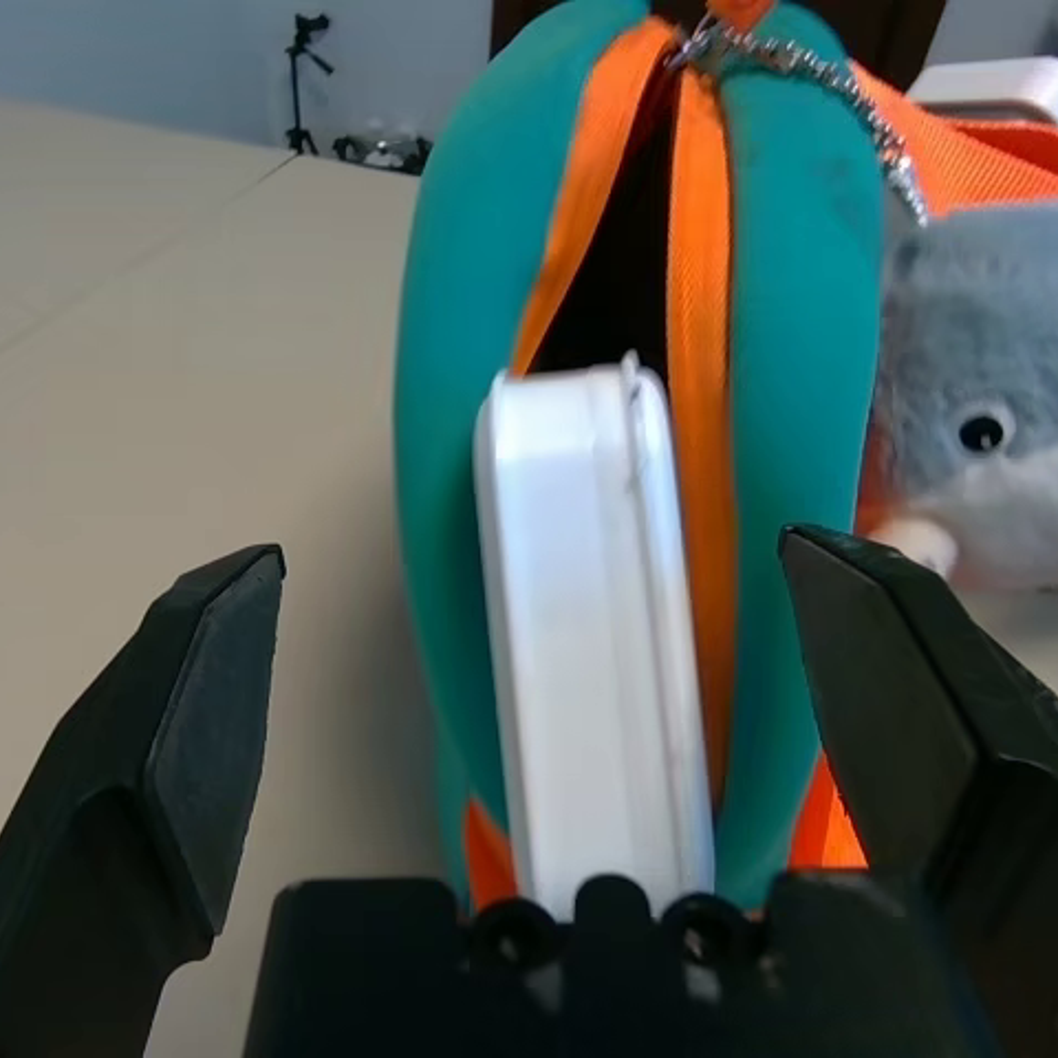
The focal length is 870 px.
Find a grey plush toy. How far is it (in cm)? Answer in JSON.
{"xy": [1026, 380], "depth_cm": 14.0}
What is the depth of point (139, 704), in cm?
8.5
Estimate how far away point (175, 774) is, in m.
0.083
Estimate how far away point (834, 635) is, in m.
0.104
